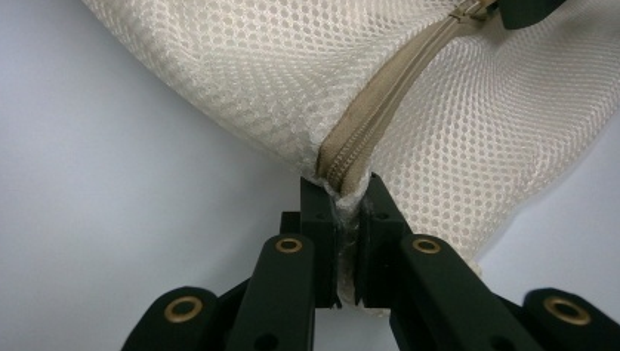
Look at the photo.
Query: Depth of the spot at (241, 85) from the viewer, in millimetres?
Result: 95 millimetres.
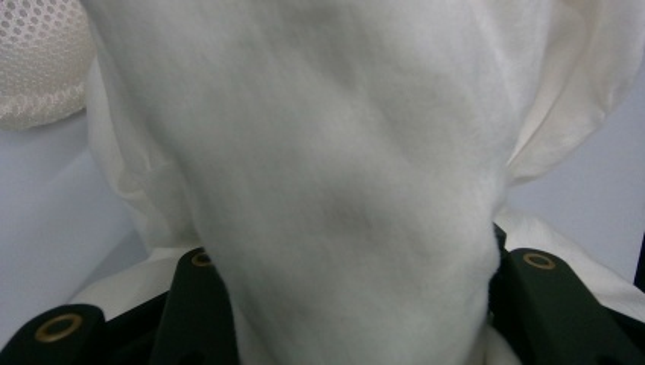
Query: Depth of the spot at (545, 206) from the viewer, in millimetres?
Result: 165 millimetres.
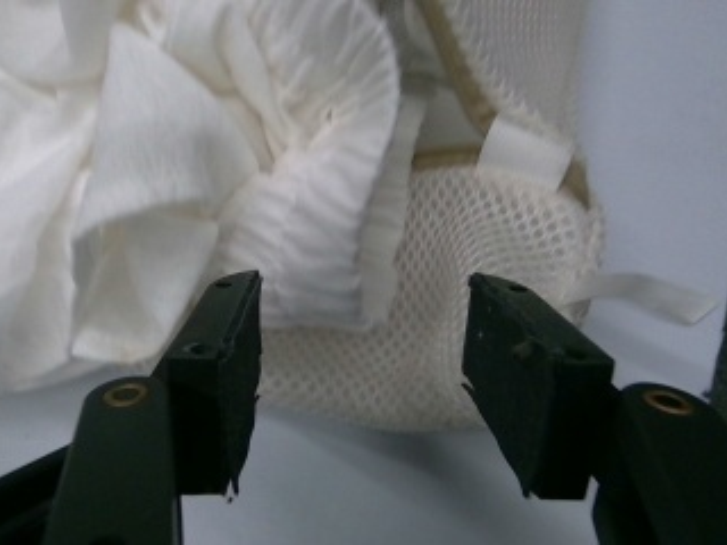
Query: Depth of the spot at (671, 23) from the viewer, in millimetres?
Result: 256 millimetres.
